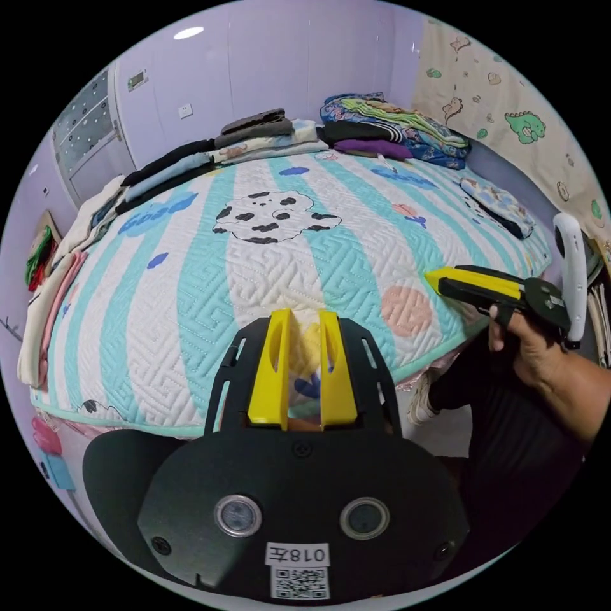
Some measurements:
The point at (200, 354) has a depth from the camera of 0.140 metres.
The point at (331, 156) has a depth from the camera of 0.470 metres.
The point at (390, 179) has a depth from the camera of 0.391 metres.
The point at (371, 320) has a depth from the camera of 0.164 metres.
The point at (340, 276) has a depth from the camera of 0.181 metres.
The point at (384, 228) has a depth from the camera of 0.225 metres.
